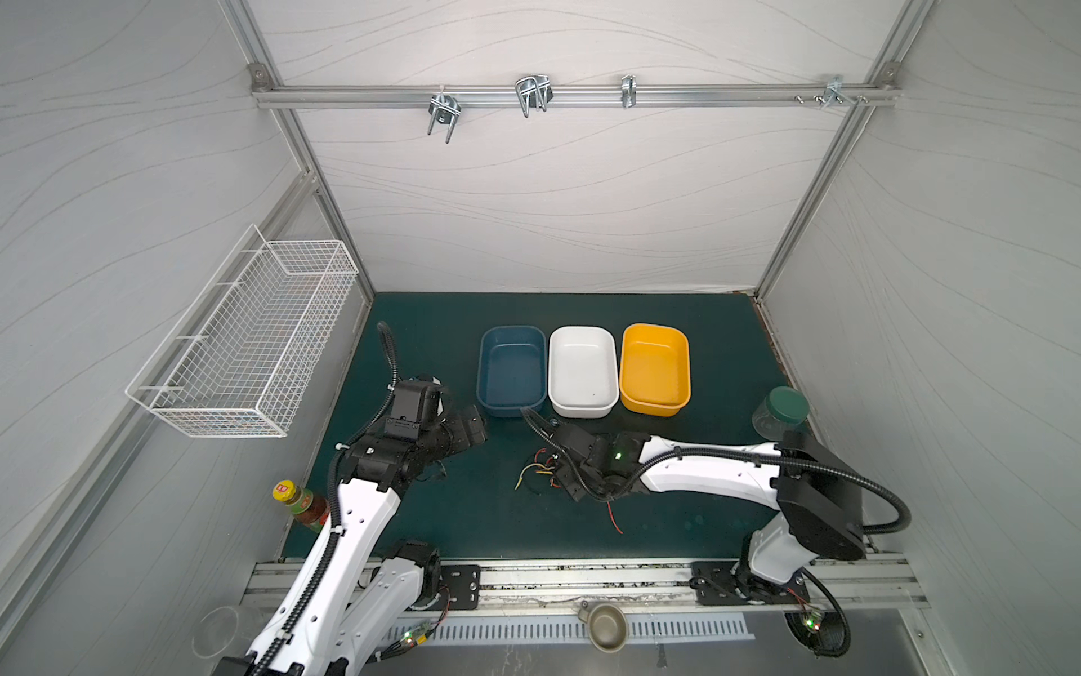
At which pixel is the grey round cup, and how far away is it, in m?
(608, 629), 0.704 m
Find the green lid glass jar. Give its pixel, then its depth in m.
(780, 413), 0.867 m
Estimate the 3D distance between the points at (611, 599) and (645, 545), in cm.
12.1
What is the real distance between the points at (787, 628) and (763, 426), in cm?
39.3
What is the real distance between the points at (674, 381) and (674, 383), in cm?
1.0
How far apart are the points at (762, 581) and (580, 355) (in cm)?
61.0
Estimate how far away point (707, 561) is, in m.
0.773
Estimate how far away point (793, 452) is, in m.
0.465
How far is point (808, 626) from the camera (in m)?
0.738
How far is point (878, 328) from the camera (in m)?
0.837
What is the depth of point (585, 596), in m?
0.742
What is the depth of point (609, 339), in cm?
105.5
